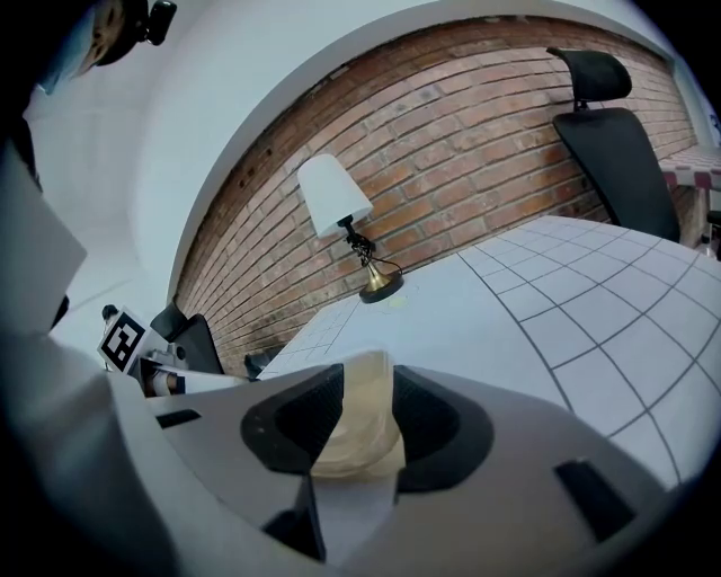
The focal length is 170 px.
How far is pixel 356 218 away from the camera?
0.441m

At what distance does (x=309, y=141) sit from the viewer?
0.456 metres

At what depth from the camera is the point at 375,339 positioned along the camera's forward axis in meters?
0.281

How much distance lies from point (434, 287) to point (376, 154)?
413mm

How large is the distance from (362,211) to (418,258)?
23.3cm

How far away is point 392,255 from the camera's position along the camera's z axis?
53.4cm

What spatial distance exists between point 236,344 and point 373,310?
130.1cm

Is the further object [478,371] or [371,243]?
[371,243]

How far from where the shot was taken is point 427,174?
0.416 metres

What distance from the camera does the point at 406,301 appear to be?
1.155 feet

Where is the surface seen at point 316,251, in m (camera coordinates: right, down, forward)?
(-0.180, -0.122, 0.605)

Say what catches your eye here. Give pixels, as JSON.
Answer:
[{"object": "container", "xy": [355, 408]}]

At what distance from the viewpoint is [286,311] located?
76.8 centimetres

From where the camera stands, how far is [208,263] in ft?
2.772

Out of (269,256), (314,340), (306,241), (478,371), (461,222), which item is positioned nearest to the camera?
(478,371)

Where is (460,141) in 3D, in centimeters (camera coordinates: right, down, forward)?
(26.2, -39.8, 35.3)

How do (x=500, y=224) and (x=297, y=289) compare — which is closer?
(x=500, y=224)

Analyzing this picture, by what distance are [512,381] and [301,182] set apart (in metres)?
0.524
